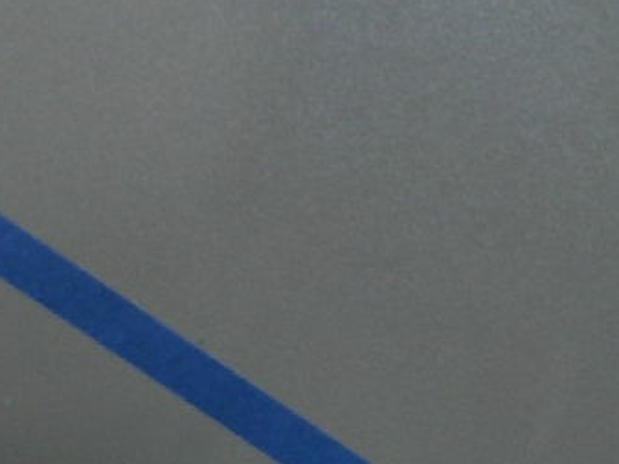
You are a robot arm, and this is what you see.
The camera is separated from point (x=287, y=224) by 15.7 cm.
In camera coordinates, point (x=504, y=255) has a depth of 16.3 cm.
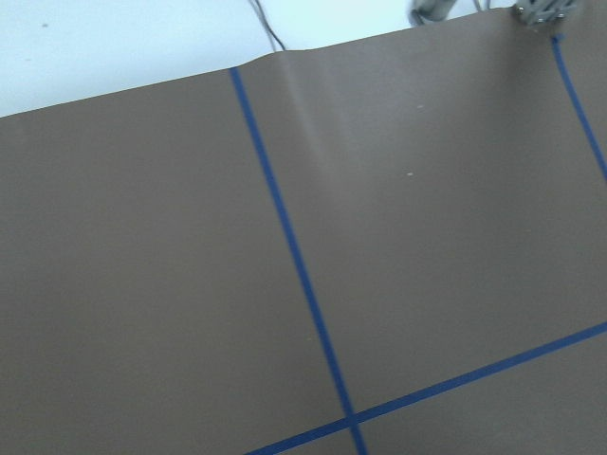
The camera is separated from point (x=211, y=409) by 43.3 cm.
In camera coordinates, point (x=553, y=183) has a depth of 51.9 cm.
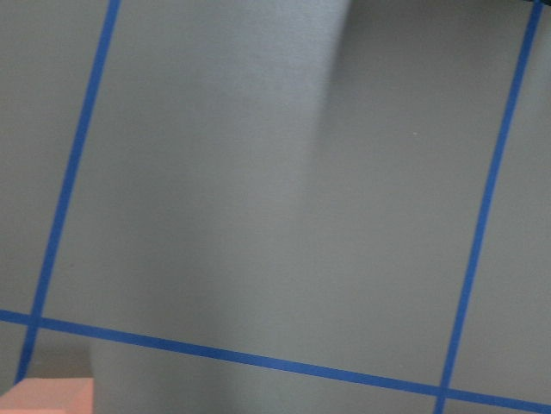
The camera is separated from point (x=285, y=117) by 38.1 cm.
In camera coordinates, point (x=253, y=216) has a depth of 38.0 cm.
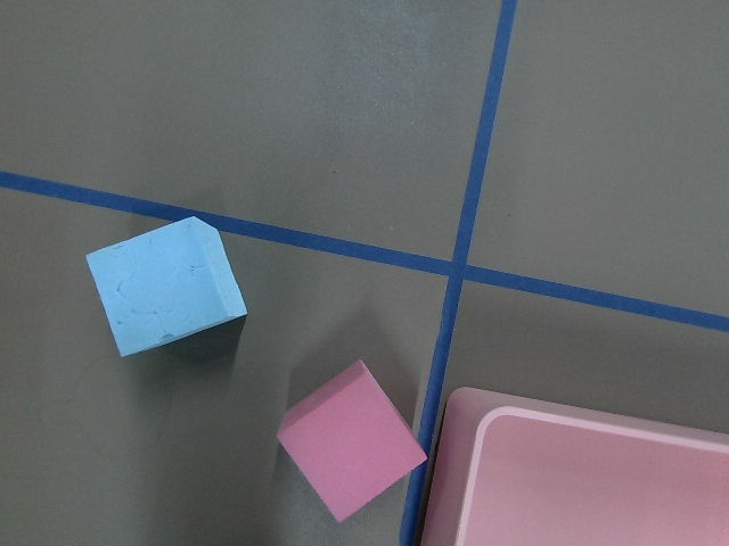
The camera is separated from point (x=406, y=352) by 35.0 cm.
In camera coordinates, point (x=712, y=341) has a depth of 36.3 cm.
